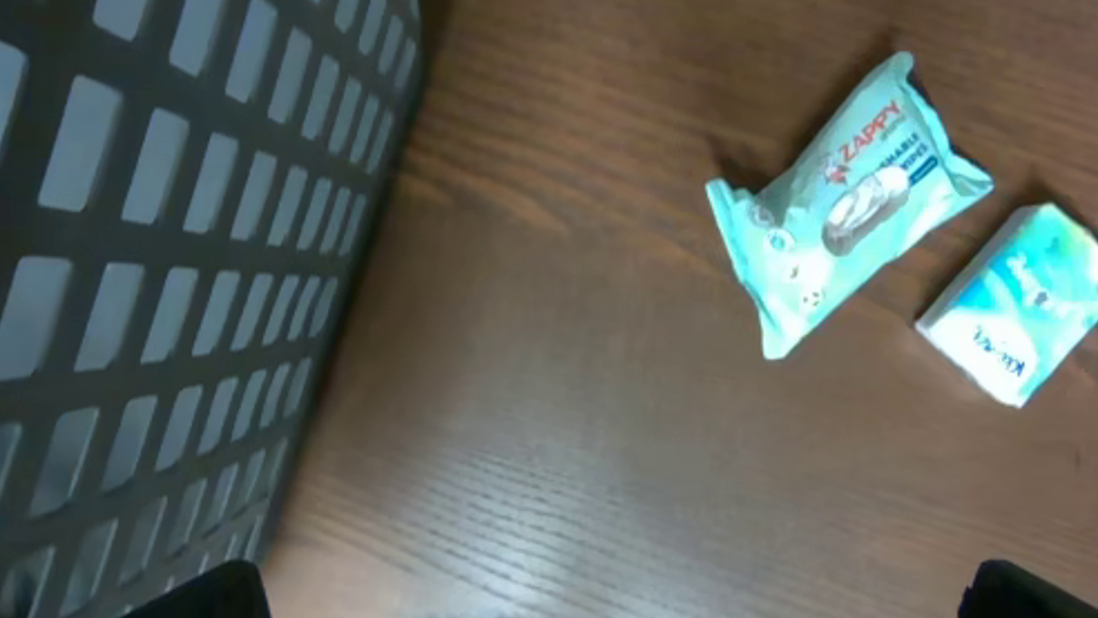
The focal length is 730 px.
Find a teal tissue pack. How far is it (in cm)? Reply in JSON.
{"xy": [878, 181], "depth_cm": 29.7}
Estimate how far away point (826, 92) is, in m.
0.334
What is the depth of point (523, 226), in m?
0.346
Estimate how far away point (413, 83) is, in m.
0.330
